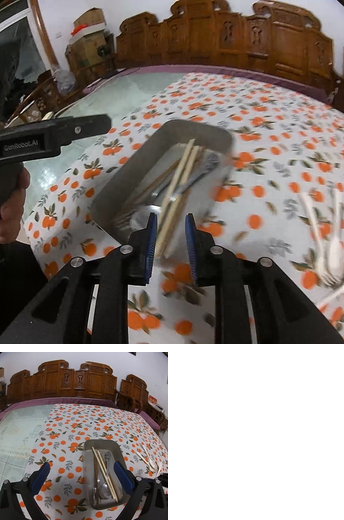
From the viewpoint of this shot, is the carved wooden bench at (61, 382) under 410 mm away?
Answer:
no
Between the metal spoon at (103, 491) and the orange-print tablecloth at (69, 429), how far is it? Answer in a sentence.
Answer:
They're about 293 mm apart.
Can you measure the grey tray at (118, 448) to point (58, 484)? Tell me briefly.
Answer:
Straight line: 223 mm.
Estimate the distance between the camera and the grey tray at (118, 448). Answer in a sentence.
Answer:
The depth is 249 mm.
Estimate depth: point (45, 440). Answer in a sentence.
Answer:
The depth is 303 mm.
From this vantage point, how far off is the orange-print tablecloth at (69, 429)? Tell me briefly.
Answer:
368 mm or so.
Estimate, in the real 3D scene, the distance from the carved wooden bench at (61, 382) to point (109, 390). Tell me briefly.
Answer:
Roughly 771 mm.
Where along the depth axis is point (42, 390), counting from the camera? Tell me briefly.
Answer:
Depth: 1012 mm.
